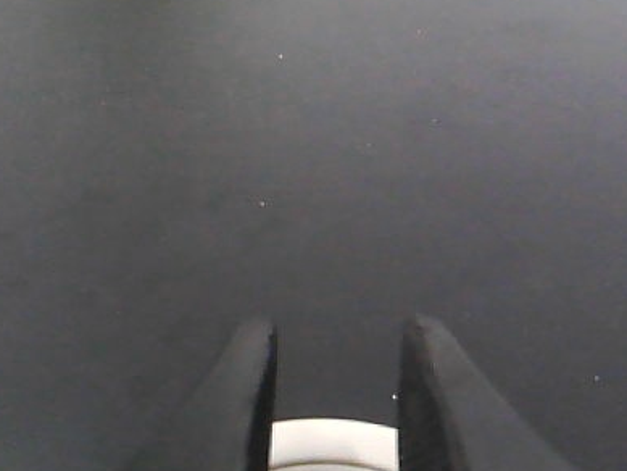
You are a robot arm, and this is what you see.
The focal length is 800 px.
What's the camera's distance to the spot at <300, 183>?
approx. 368 millimeters
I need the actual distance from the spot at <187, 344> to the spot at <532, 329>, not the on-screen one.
approx. 125 millimeters
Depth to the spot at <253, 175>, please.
approx. 370 millimeters
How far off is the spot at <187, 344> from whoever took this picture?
approx. 277 millimeters
